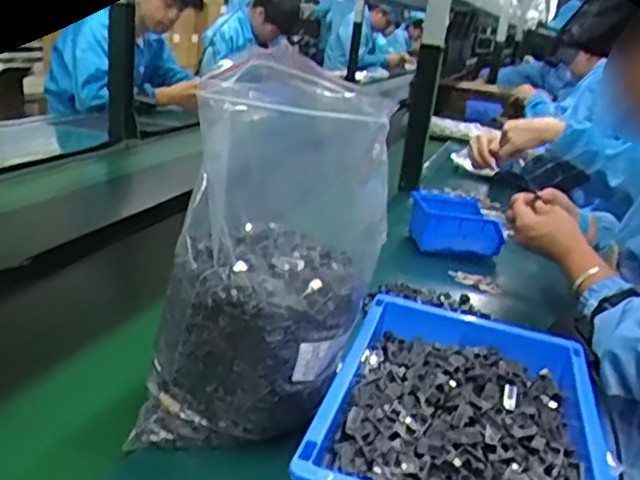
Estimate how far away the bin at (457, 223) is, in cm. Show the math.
Opposite edges: (409, 223), (504, 232)
Actual size ≈ 15.1 cm
Apparent size = √((504 − 409)² + (232 − 223)²) = 95 px
Focal length ≈ 660 px
Distance = focal length × actual size ÷ apparent size = 660 × 15.1 ÷ 95 = 104.9 cm
